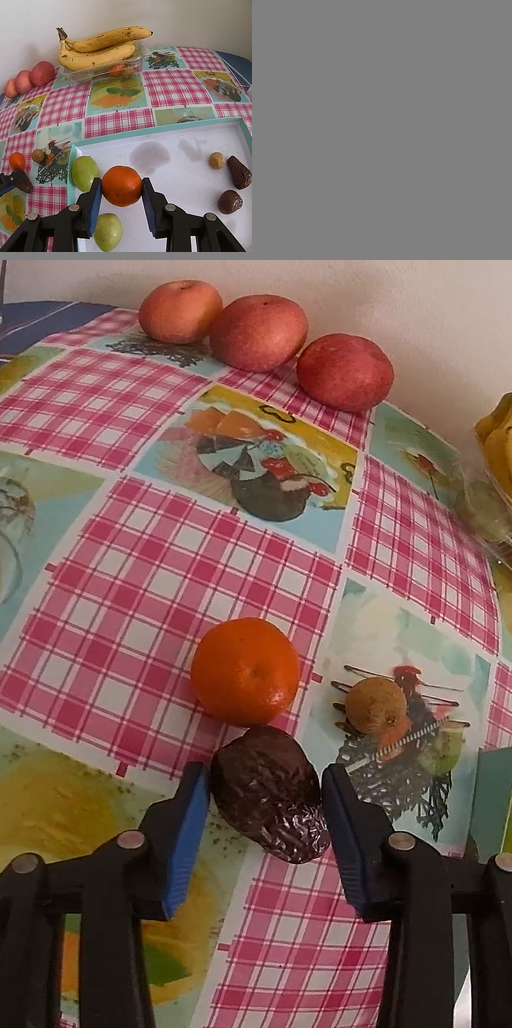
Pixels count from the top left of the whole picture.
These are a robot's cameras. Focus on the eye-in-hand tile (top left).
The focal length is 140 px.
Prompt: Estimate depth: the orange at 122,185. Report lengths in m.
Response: 0.105 meters from the camera.

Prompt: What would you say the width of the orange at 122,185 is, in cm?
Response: I'd say 3.4 centimeters.

